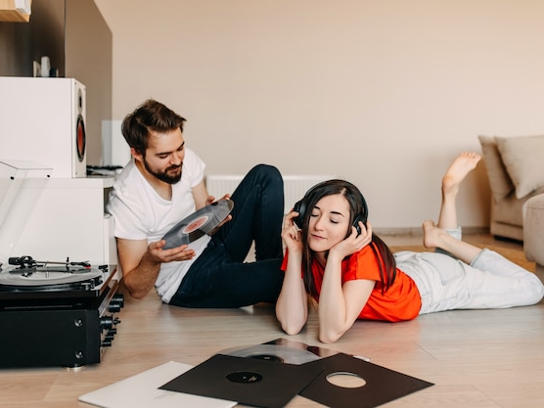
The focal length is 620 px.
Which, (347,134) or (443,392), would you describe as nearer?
(443,392)

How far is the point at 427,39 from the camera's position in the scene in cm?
496

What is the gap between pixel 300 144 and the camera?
16.0 feet

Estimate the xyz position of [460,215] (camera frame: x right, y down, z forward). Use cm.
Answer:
(156, 10, 511)

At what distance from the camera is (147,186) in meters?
2.11

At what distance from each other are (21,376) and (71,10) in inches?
61.1

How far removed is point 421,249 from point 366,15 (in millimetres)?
2033

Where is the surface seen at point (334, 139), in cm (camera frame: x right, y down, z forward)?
(50, -51, 491)

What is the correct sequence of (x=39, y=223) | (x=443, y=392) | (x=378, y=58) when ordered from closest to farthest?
(x=443, y=392)
(x=39, y=223)
(x=378, y=58)

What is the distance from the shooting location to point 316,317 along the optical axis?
214 cm

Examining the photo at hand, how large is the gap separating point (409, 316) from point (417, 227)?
10.0 feet

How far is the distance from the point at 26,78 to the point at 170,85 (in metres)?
2.73

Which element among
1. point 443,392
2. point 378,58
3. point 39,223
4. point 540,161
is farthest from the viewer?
point 378,58

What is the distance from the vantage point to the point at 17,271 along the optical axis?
63.2 inches

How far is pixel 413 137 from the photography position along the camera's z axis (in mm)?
4994

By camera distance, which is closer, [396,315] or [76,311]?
[76,311]

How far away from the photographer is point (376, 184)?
16.3ft

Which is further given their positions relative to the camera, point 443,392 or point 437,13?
point 437,13

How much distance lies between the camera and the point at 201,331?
1.95m

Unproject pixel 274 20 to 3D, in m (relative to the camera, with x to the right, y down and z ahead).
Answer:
(0.02, -1.44, 4.81)

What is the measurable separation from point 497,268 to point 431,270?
0.29m

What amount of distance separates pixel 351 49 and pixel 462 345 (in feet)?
11.4

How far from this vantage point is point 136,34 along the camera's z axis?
15.4 ft
